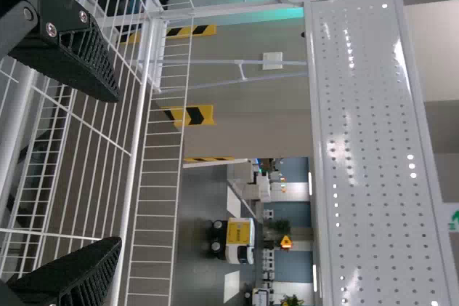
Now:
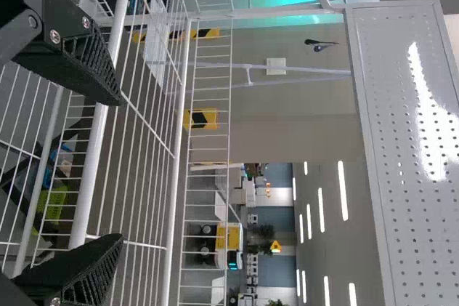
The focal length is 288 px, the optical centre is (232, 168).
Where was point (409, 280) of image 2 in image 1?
[437, 277]
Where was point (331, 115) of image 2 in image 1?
hidden
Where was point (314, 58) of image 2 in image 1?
hidden
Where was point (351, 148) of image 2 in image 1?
hidden
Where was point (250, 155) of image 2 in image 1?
[266, 149]
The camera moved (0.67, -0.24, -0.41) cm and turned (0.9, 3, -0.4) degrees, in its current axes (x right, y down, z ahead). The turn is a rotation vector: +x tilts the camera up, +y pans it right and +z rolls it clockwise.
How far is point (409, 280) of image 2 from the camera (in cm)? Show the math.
Match in image 1: (437, 277)
Lens distortion: small
With the camera's turn undone = (437, 277) rotated by (-0.9, -3, 0.4) degrees = (415, 280)
Parallax in x = 415 - 409 = 6 px, too small to triangulate
Estimated depth ≈ 43.5 cm
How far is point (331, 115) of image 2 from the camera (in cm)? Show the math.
Match in image 1: hidden, so can't triangulate
Estimated depth ≈ 164.5 cm
